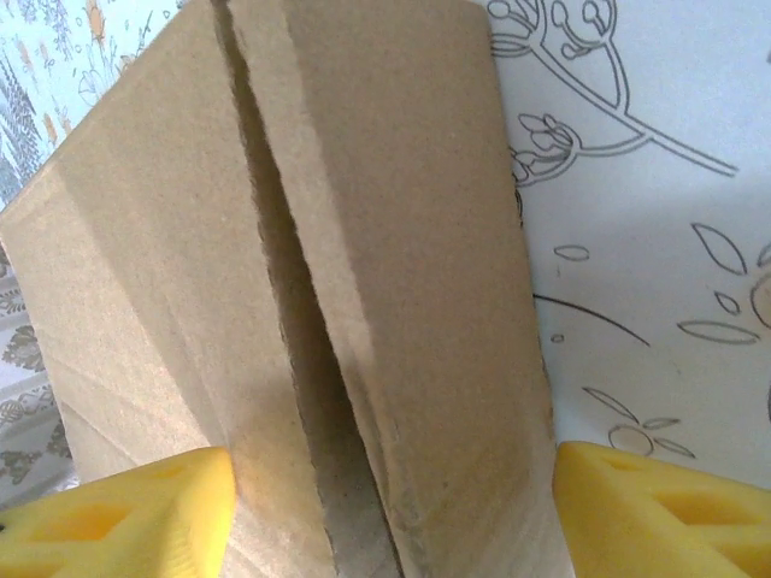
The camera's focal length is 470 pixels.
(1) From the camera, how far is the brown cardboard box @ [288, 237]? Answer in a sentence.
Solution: Measured from the camera, the brown cardboard box @ [288, 237] is 6.8cm away.
